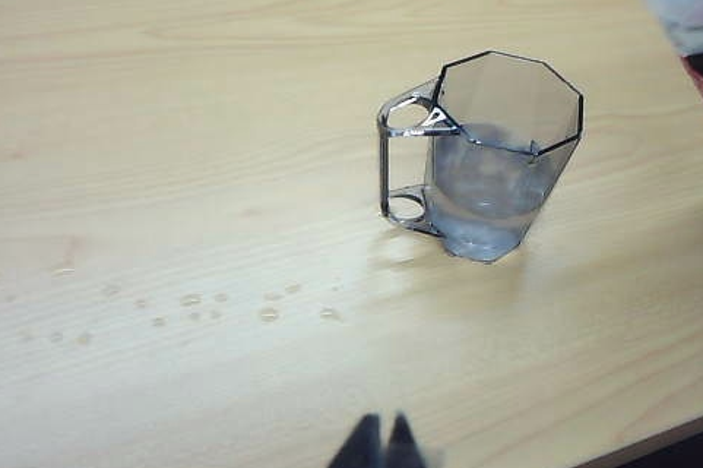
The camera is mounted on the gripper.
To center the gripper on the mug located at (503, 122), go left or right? Right
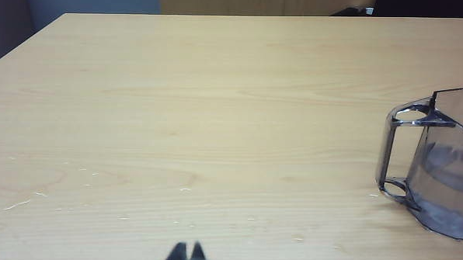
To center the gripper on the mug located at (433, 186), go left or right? Right
